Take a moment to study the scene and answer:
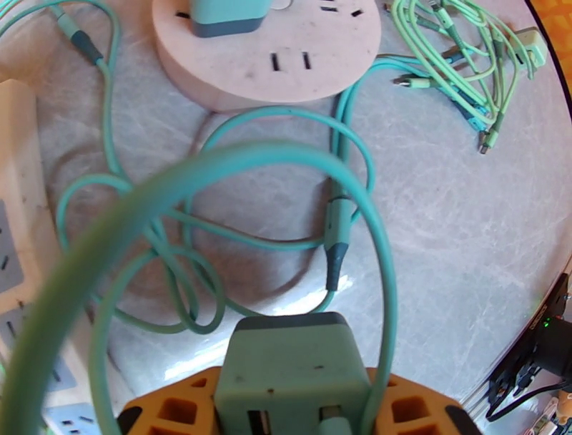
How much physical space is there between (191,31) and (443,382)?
0.27 m

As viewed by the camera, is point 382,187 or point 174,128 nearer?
point 174,128

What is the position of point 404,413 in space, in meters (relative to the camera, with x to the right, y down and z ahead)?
(0.033, 0.052, 0.068)

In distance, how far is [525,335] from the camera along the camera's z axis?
23.1 cm

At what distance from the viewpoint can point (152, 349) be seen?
0.406 ft

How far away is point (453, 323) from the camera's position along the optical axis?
181mm

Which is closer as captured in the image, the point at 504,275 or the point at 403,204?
the point at 403,204

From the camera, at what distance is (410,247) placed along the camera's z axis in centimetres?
15.9

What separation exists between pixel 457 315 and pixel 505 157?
12.8 centimetres

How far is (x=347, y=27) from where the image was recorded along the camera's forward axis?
0.336 feet

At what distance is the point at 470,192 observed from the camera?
17.1 cm

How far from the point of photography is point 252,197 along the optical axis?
0.428 feet

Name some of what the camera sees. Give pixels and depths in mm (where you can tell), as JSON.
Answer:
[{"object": "round socket", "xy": [286, 68], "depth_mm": 98}, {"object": "plug", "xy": [286, 364], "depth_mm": 70}, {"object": "green cable", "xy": [214, 161]}, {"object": "table", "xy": [457, 215], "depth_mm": 169}]

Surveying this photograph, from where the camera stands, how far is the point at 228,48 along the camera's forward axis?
0.297 ft

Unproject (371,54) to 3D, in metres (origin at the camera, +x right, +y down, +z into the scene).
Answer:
(0.035, -0.074, 0.107)

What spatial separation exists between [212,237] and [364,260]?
0.249 ft

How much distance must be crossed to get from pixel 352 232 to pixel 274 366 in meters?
0.09

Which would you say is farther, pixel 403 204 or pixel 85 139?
pixel 403 204
